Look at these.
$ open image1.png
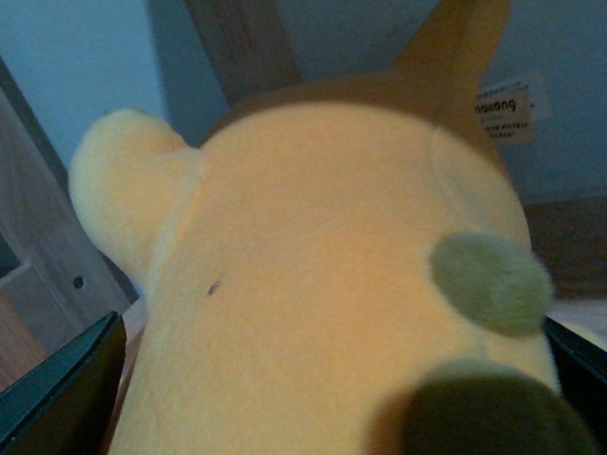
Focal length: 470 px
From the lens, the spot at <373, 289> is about 0.067 meters away.
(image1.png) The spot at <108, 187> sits 0.116 meters from the camera.
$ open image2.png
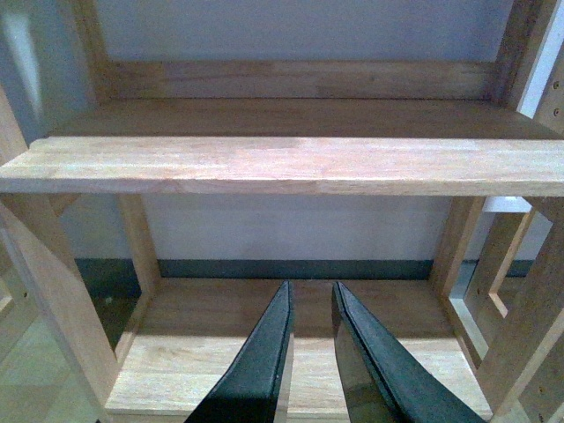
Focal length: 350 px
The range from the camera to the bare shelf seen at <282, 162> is 0.352 meters.
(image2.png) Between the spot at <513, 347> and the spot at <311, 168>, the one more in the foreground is the spot at <311, 168>.
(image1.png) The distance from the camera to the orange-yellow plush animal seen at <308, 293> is 0.067 meters.
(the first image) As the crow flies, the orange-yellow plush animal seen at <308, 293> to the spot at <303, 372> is 0.011 meters.
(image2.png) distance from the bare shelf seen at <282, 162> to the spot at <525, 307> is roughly 0.384 meters
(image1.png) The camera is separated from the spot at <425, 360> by 0.061 meters.
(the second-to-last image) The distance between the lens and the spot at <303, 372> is 0.062 meters.
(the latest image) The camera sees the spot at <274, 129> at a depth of 0.438 meters.
